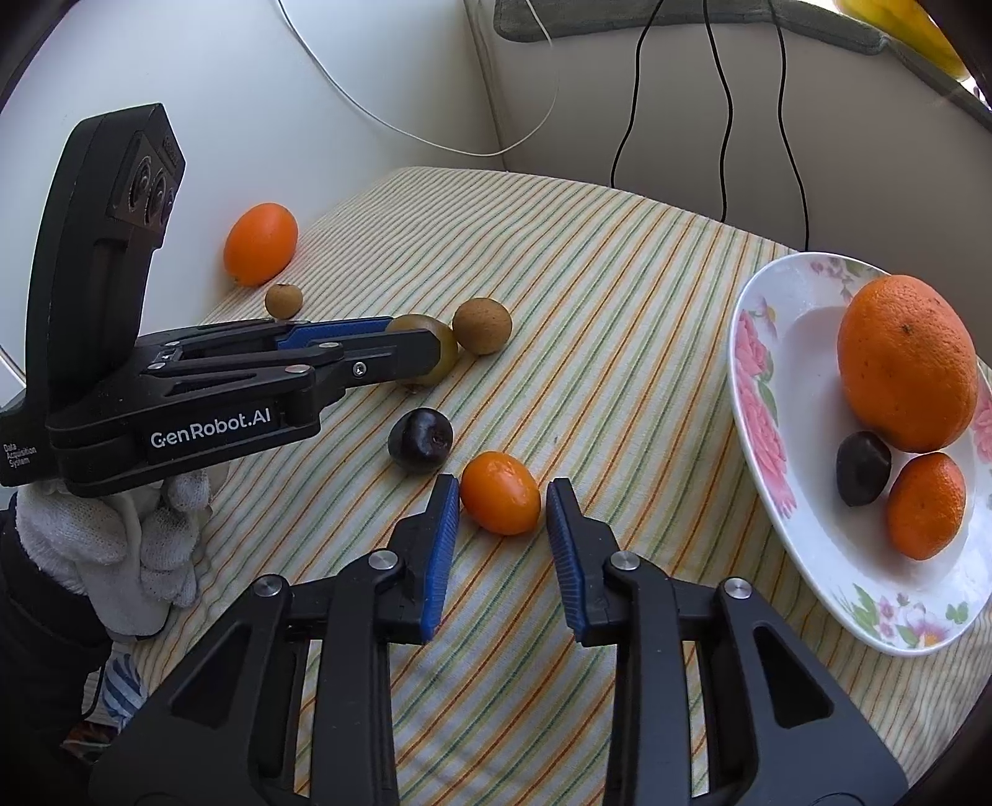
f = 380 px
[INFO] true width of the dark plum: 0.9 in
[INFO] the dark plum camera depth: 5.1 in
[INFO] deeper of the small orange fruit and the floral plate: The small orange fruit
